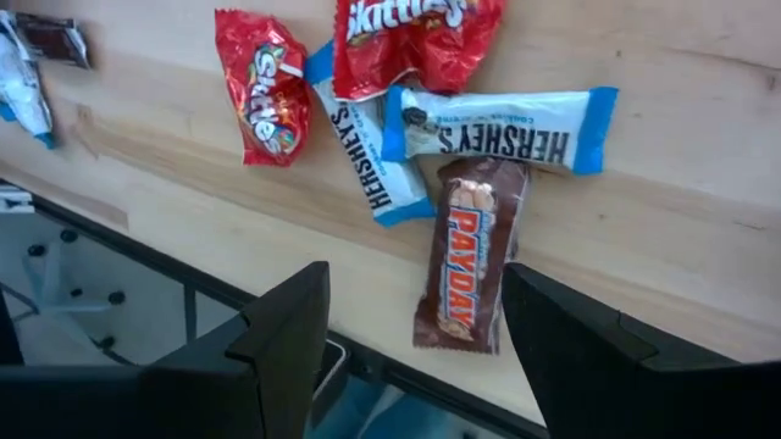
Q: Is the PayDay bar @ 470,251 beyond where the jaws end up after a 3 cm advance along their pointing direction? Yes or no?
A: yes
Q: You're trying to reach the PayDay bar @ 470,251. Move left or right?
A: That's right.
